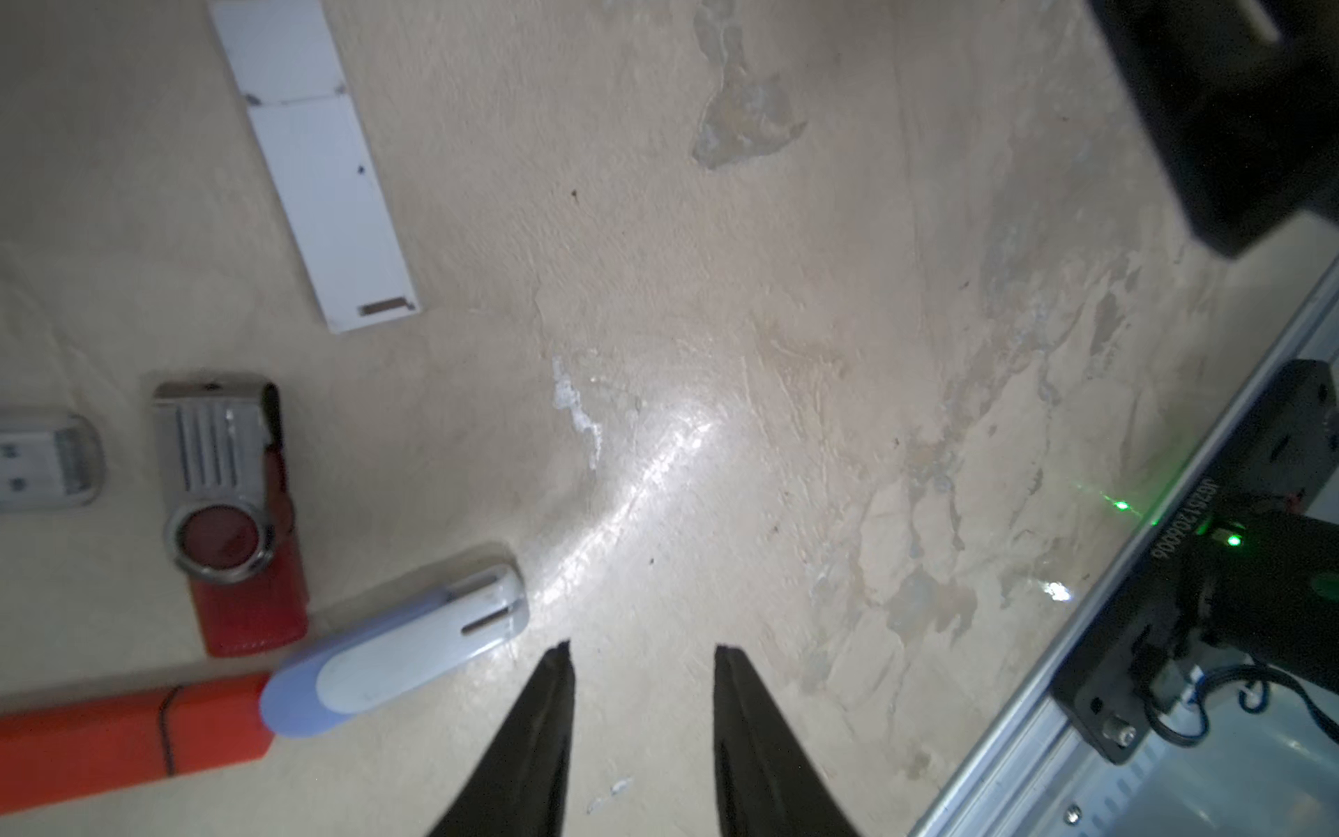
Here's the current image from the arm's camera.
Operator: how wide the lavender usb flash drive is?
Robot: 1.9cm wide.
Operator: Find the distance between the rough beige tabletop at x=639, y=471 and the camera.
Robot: It's about 12.9cm away.
